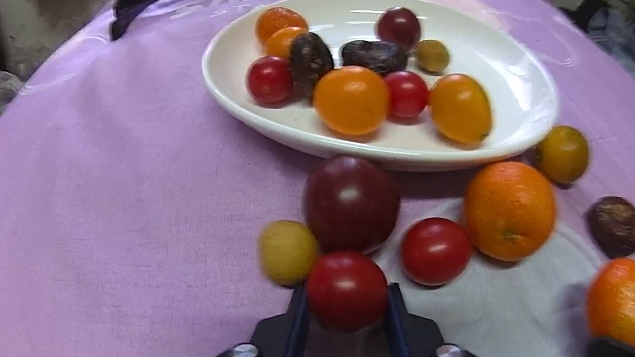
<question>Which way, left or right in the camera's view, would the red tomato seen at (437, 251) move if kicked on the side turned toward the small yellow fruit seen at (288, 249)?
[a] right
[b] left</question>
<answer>a</answer>
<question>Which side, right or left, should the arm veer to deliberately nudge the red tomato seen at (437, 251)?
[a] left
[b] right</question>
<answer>b</answer>
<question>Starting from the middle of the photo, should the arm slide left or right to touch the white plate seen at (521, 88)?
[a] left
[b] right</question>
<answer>b</answer>
